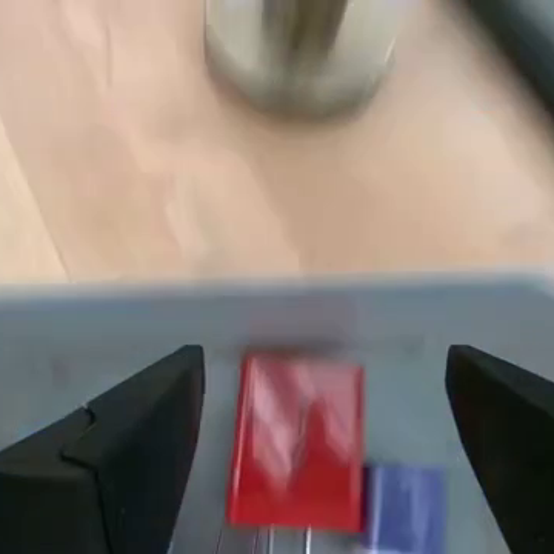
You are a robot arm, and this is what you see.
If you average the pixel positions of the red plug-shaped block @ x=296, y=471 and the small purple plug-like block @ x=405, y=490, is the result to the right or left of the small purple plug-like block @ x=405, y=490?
Left.
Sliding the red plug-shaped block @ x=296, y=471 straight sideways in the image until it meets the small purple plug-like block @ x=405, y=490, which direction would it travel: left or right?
Right.
